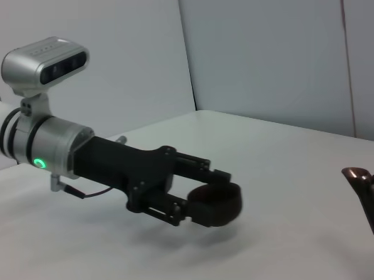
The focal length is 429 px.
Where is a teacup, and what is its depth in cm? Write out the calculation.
Location: (217, 207)
Opposite edges: (187, 207), (242, 203)
Size in the image = sqrt((242 - 187)^2 + (207 - 203)^2) = 55 px
Physical size ≈ 5.3 cm
Distance = focal length * physical size / size in the image = 429 * 5.3 / 55 = 41.3 cm
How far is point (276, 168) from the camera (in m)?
0.563
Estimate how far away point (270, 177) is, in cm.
54.1
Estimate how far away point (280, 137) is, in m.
0.683
